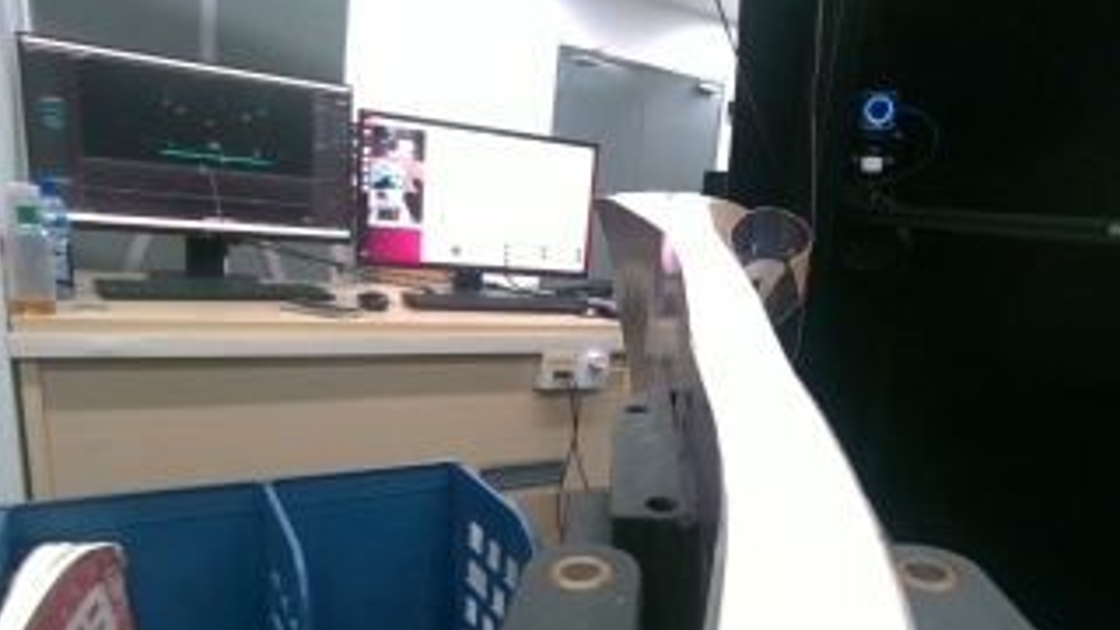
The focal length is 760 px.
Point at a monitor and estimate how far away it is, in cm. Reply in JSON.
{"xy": [183, 148], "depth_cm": 159.4}
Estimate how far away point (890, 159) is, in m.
1.608
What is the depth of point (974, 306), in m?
1.491
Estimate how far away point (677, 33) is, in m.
5.424
